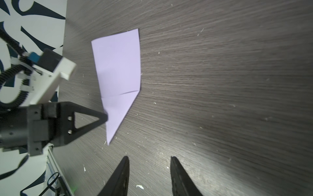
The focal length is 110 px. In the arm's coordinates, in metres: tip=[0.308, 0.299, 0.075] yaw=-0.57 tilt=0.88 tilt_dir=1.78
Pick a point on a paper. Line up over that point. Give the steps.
Paper: at (118, 71)
Going straight down, the gripper lands at: (178, 145)
Gap right in the picture ≈ -0.119 m
Gap up in the picture ≈ 0.116 m
Picture right, in the arm's axes = (cos(yaw), sin(yaw)) = (cos(-0.57), sin(-0.57)) = (0.842, -0.540)
Picture up, in the arm's axes = (-sin(yaw), cos(yaw)) = (0.540, 0.842)
Move = gap right × picture right + gap up × picture up = -0.119 × (0.842, -0.540) + 0.116 × (0.540, 0.842) = (-0.038, 0.162) m
Target = tip + move = (0.308, 0.299) + (-0.038, 0.162) = (0.270, 0.461) m
Distance to move = √((-0.038)² + 0.162²) = 0.166 m
Lined up before moving (within 0.02 m)? 0.166 ≥ 0.02, so no
